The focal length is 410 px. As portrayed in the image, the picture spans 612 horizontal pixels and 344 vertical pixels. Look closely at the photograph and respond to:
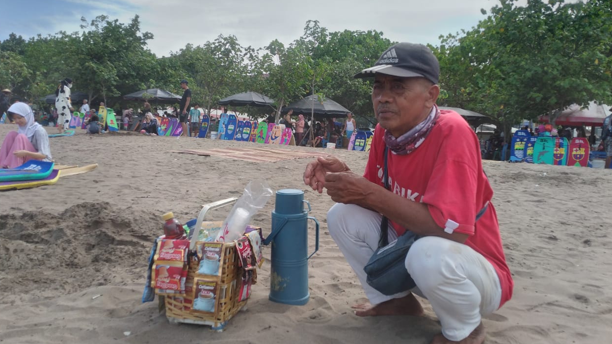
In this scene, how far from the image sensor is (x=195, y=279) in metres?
2.01

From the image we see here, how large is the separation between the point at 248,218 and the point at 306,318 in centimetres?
63

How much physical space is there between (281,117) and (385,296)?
2185 centimetres

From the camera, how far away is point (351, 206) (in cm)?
231

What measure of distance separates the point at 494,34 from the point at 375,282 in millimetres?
15217

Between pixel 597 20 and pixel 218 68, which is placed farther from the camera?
pixel 218 68

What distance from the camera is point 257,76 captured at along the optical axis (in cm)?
2164

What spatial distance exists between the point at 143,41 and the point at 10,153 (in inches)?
1061

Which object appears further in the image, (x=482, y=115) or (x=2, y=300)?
(x=482, y=115)

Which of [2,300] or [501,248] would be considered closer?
[501,248]

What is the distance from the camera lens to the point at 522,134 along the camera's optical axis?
11896mm

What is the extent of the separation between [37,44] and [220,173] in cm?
4068

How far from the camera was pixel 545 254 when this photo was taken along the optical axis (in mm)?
3510

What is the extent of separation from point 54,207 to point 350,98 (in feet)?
80.8

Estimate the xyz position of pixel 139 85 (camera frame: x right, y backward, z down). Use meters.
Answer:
(-10.90, -27.09, -5.69)

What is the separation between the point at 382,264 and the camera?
2.01m

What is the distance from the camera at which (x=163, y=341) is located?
6.55 feet

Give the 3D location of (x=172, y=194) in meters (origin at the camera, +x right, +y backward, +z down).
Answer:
(-1.63, -5.04, 0.27)

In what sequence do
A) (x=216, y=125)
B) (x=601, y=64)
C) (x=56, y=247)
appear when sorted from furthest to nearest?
1. (x=216, y=125)
2. (x=601, y=64)
3. (x=56, y=247)

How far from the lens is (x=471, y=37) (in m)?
19.5

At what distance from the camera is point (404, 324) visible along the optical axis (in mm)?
2206

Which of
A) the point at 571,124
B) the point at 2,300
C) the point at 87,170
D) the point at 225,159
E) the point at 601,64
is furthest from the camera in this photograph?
the point at 571,124

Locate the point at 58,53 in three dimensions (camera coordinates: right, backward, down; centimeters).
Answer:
(-1642, -2748, -788)
